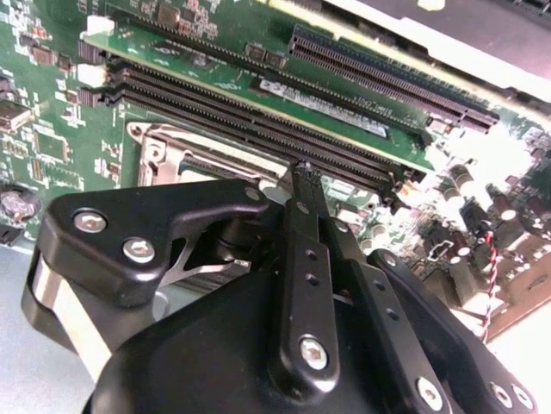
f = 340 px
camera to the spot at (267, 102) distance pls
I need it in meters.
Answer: Approx. 0.122 meters.
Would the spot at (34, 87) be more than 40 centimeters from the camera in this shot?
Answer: No.
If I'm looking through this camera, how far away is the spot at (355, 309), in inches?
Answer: Approx. 3.5 inches.
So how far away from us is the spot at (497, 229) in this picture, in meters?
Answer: Approx. 0.179 meters.
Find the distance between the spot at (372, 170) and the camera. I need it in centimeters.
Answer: Approx. 16.2 centimeters.
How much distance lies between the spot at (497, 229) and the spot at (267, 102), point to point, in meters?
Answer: Approx. 0.143 meters.
